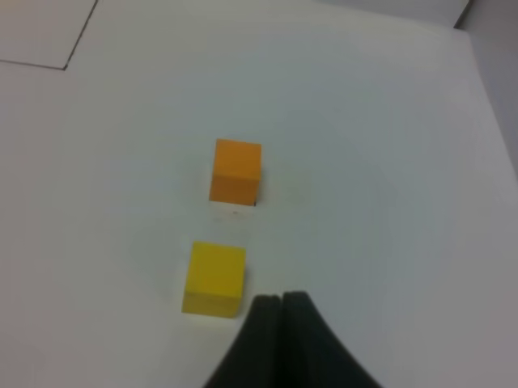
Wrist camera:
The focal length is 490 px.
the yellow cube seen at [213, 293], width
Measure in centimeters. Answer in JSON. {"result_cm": 4.1}
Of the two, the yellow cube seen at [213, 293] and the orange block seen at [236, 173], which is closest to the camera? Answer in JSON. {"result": "yellow cube"}
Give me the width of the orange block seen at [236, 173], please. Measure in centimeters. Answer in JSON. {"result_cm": 4.1}
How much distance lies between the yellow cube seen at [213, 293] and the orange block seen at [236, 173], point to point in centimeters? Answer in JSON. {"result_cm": 11.0}
